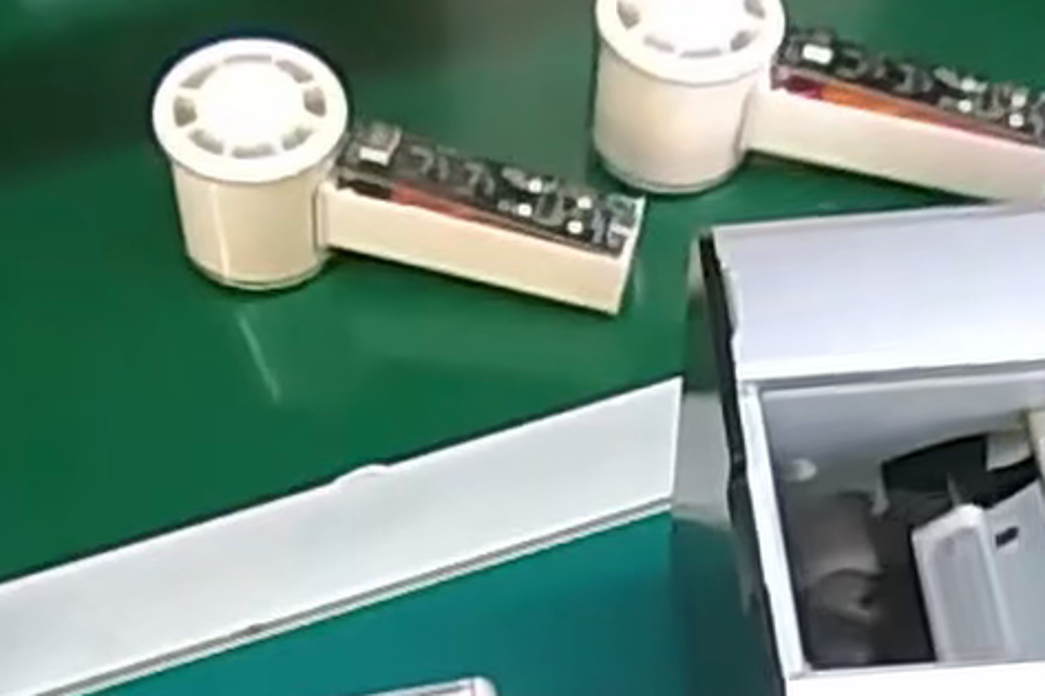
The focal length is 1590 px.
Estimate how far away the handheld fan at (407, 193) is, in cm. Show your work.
Edge pixels: (170, 171), (644, 203)
Actual size ≈ 14.8 cm
Size in the image = √((644 − 170)² + (203 − 171)²) = 475 px
Distance from the camera = focal length × actual size / size in the image = 1590 × 14.8 / 475 = 49.5 cm
